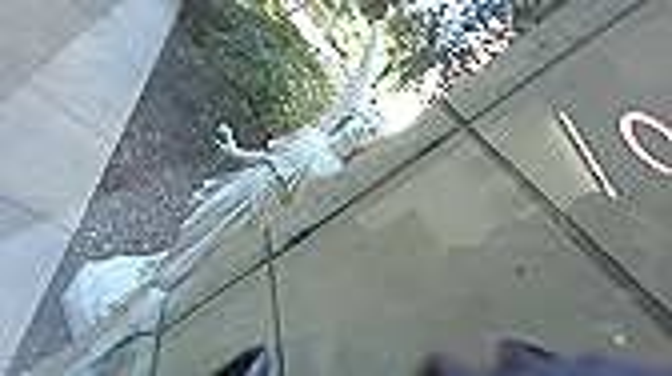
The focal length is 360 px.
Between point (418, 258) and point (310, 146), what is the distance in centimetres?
59.7

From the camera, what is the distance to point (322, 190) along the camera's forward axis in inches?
22.24

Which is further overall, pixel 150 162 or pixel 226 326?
pixel 150 162

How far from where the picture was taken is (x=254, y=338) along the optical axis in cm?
48.3

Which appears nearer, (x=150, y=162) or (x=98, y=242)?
(x=98, y=242)

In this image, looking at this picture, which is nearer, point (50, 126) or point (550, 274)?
point (550, 274)

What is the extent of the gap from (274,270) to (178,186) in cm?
152.9

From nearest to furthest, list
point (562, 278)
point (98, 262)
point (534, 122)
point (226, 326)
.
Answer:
point (562, 278) → point (534, 122) → point (226, 326) → point (98, 262)

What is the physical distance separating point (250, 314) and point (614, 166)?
1.519ft

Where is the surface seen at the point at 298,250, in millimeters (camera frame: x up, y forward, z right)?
(-90, 527, -53)

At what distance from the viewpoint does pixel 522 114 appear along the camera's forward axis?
41.3 centimetres

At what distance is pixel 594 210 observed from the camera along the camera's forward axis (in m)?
0.313

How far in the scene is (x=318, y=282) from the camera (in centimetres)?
46.9

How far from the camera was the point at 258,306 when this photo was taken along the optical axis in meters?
0.514

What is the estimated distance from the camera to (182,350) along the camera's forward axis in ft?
1.855

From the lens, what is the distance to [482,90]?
1.533 feet

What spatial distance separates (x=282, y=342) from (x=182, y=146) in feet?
6.692

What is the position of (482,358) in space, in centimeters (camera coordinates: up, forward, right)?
(-14.4, 30.5, 12.5)

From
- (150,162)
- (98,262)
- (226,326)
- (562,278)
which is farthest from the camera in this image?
(150,162)

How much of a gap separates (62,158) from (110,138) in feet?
1.061

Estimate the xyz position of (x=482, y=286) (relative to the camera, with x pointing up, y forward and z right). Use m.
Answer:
(-0.091, 0.337, 0.138)

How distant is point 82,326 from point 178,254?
1.302ft

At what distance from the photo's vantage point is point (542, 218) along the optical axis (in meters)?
0.337
